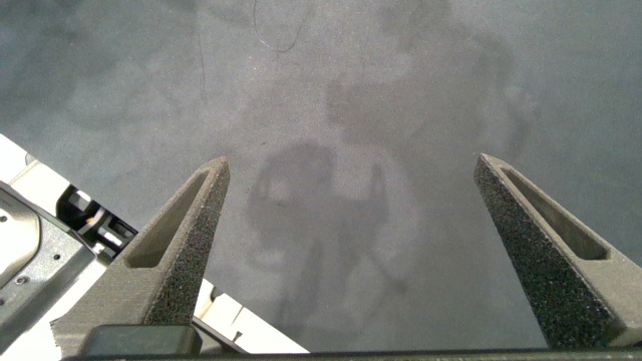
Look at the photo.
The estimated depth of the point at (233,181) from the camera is 0.304 metres.
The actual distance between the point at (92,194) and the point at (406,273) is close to 0.308 metres.
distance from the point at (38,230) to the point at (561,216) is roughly 0.471 metres
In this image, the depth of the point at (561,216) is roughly 0.091 metres.
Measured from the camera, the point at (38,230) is 0.359 metres away.
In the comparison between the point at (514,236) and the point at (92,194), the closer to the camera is the point at (514,236).
